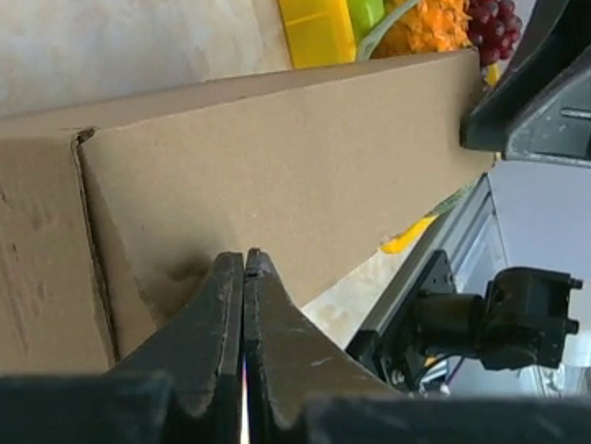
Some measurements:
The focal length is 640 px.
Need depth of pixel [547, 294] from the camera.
It's about 60.2cm away.
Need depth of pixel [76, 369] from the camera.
It's about 14.2cm away.
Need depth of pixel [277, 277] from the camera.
It's about 12.7cm away.
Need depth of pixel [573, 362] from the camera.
It's about 58.7cm away.
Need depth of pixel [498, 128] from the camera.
It's about 30.6cm away.
